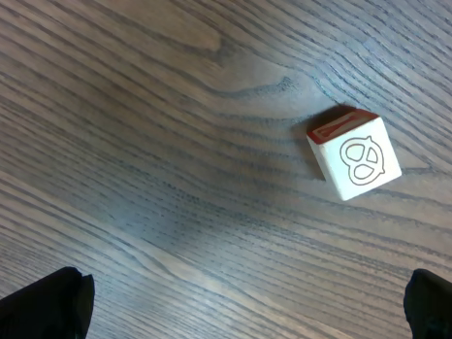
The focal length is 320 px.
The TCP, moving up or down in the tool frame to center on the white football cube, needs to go 24 mm up.
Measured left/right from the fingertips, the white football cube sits 50 mm right.
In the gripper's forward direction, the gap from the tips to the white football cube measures 60 mm.
